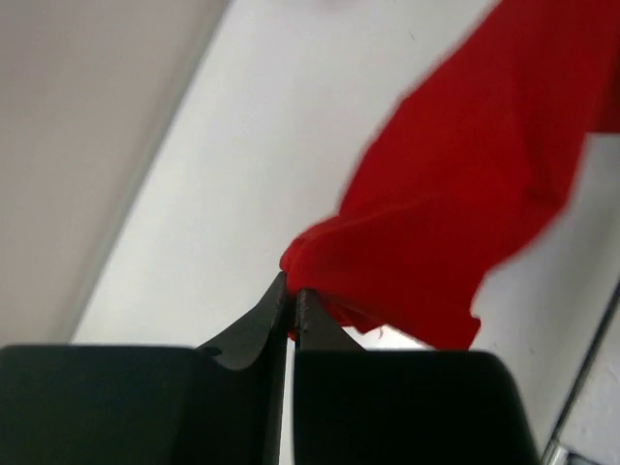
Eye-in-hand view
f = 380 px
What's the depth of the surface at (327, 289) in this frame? It's 144 mm away.
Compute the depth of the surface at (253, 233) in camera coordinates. It's roughly 596 mm from the lens.
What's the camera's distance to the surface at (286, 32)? Roughly 645 mm.
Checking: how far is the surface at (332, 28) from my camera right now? The surface at (332, 28) sits about 612 mm away.
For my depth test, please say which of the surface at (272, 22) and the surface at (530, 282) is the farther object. the surface at (272, 22)
